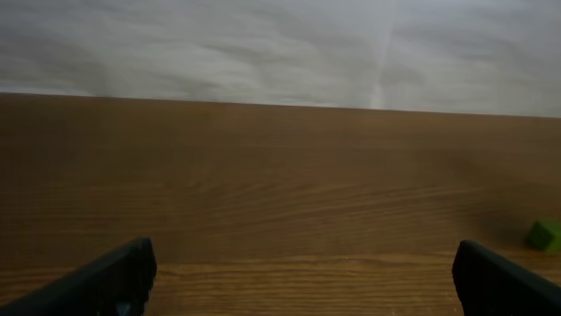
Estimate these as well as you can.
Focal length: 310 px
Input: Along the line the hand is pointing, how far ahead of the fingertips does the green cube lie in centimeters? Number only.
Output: 21.3
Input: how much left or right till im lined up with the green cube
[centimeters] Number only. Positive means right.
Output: +27.2
